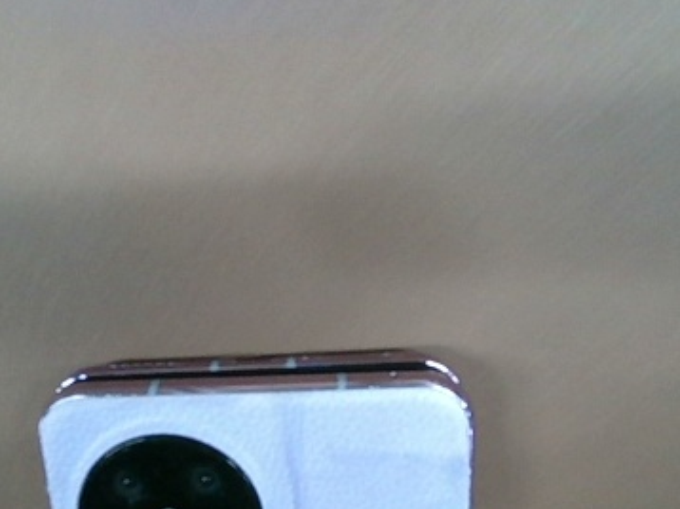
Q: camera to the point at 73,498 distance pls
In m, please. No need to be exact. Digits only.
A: 0.12
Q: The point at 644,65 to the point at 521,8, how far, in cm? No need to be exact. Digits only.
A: 2
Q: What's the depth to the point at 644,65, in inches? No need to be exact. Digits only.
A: 5
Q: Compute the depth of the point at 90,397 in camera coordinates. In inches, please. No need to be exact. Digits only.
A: 5
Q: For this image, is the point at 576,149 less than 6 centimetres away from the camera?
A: no
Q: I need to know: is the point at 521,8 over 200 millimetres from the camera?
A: no
